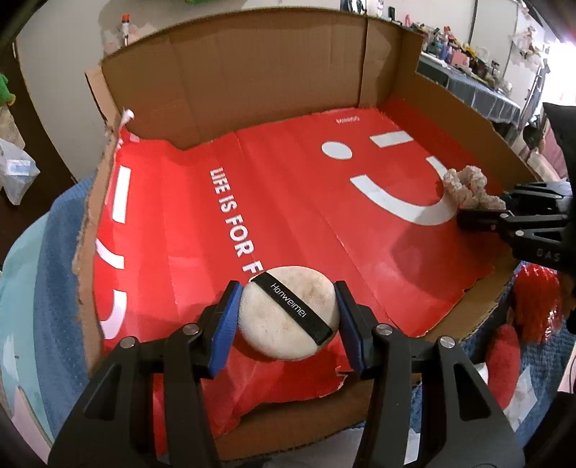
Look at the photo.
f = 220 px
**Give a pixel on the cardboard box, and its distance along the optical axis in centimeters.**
column 230, row 76, 17.4 centimetres

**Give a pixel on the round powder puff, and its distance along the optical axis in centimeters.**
column 288, row 312, 10.2 centimetres

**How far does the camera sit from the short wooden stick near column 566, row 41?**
There isn't a short wooden stick in this view.

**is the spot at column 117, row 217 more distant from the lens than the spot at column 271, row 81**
no

